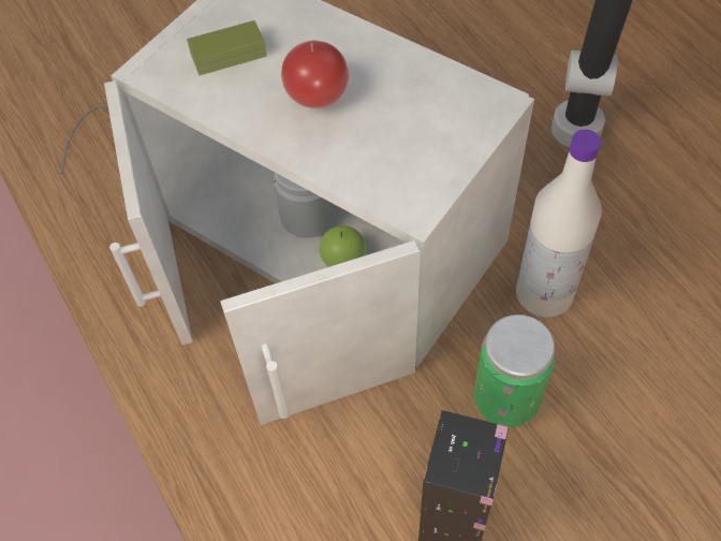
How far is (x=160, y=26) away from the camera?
1.455 meters

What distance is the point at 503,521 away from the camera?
996 mm

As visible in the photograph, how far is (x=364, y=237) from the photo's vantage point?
1193mm

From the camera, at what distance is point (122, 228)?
1236 millimetres

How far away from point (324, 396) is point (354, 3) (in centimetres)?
72.4

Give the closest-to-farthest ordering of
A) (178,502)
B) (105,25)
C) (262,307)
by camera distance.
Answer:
(262,307)
(178,502)
(105,25)

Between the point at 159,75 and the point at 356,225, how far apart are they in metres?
0.337

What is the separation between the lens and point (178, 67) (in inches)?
39.99

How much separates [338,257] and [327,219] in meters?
0.072

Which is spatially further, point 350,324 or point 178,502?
point 178,502

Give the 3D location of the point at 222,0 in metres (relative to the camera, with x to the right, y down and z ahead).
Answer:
(-0.167, -0.328, 1.075)

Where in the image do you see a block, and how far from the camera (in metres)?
(226, 47), 0.995 metres

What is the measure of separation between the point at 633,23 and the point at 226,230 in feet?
2.461

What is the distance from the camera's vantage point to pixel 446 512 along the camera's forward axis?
86.1cm

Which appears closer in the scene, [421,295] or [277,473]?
[421,295]

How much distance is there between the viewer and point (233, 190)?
1.244 meters

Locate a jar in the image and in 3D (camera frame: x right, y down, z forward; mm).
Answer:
(514, 370), at (165, 107, 941)

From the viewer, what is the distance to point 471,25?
1.435 meters

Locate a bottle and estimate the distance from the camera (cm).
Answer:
(561, 232), 98.1 cm

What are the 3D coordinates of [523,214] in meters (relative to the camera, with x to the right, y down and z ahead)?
(0.227, -0.079, 1.227)

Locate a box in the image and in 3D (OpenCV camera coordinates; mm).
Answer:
(460,478), at (92, 190, 806)
